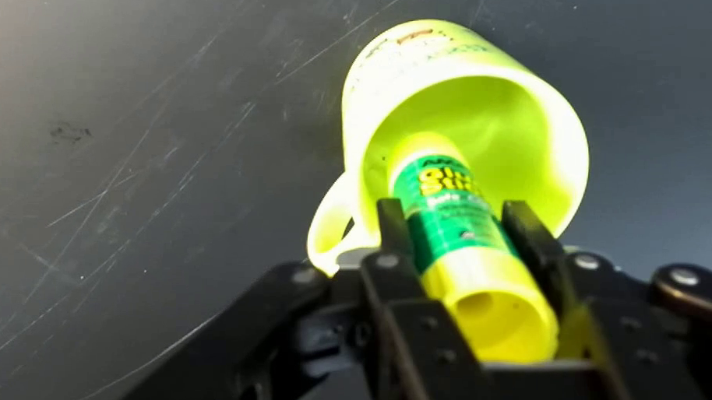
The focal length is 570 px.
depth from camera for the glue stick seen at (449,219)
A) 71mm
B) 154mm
B

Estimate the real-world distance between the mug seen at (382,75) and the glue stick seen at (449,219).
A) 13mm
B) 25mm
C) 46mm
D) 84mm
D

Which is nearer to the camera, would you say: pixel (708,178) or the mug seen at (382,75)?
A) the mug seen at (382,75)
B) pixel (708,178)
A

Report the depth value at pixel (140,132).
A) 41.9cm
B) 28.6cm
B

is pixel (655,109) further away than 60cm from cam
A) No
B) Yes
A

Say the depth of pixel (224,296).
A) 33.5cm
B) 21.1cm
A

